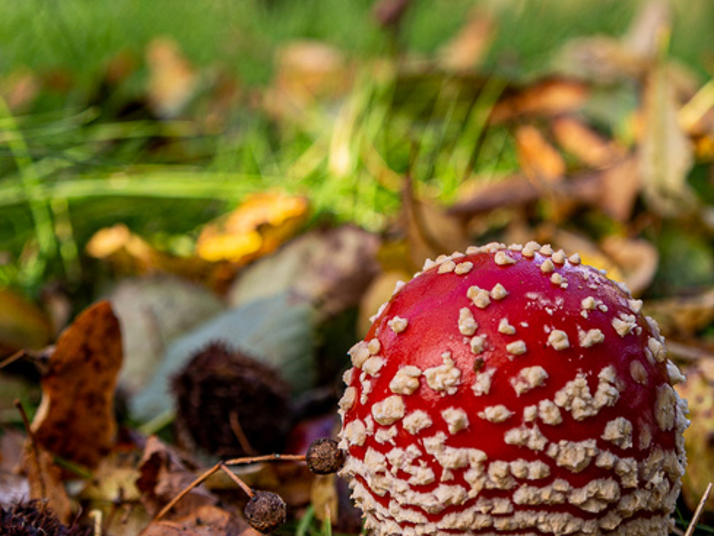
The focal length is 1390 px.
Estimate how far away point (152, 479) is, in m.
0.300
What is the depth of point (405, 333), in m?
0.248
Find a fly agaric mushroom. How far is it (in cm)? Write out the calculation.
Pixel: (517, 414)
Endpoints: (359, 343), (678, 489)
Size in the image = sqrt((678 - 359)**2 + (489 - 343)**2) = 351 px
Actual size ~ 6.0 cm
Distance from the camera = focal length * actual size / size in the image = 1390 * 6.0 / 351 = 23.8 cm
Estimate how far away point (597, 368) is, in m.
0.237
